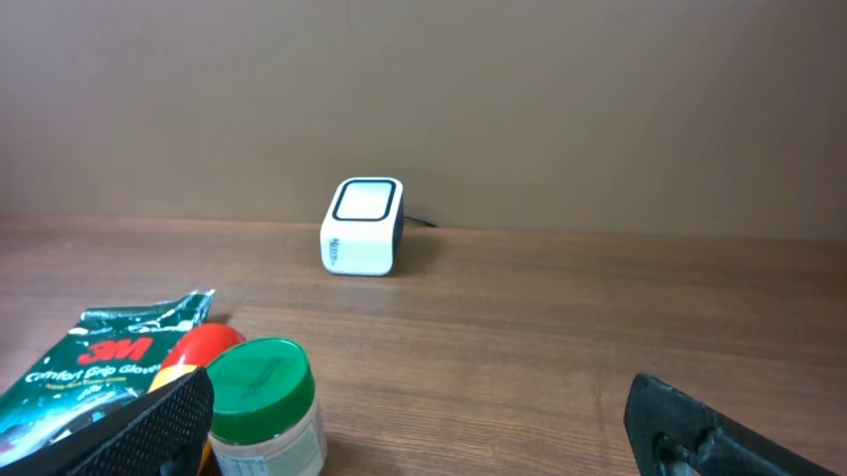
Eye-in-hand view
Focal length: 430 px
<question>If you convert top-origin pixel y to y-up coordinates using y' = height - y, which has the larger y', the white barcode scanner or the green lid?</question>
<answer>the white barcode scanner</answer>
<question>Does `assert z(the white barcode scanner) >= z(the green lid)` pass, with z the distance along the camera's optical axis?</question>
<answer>yes</answer>
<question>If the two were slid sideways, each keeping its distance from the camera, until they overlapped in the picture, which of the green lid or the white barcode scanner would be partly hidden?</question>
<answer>the white barcode scanner</answer>
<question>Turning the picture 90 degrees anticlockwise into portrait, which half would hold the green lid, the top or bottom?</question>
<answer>bottom</answer>
